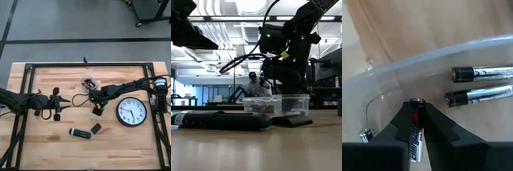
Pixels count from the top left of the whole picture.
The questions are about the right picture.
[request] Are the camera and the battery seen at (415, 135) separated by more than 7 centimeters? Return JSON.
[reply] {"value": true}
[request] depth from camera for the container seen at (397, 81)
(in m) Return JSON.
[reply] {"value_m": 0.109}
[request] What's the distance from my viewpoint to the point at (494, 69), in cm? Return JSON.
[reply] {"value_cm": 10.8}
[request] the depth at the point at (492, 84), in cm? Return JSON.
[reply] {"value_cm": 11.4}
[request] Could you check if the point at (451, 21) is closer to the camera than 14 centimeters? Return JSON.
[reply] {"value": true}
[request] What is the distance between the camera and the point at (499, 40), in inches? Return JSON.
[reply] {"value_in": 4.3}
